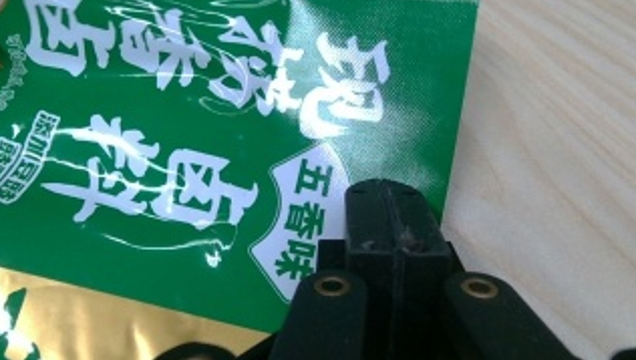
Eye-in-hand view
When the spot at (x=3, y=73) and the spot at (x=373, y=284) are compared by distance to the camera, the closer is the spot at (x=373, y=284).
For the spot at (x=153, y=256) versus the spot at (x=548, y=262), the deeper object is the spot at (x=548, y=262).
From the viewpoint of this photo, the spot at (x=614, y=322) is 104 millimeters away.
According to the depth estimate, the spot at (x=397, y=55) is 93 millimeters from the camera.
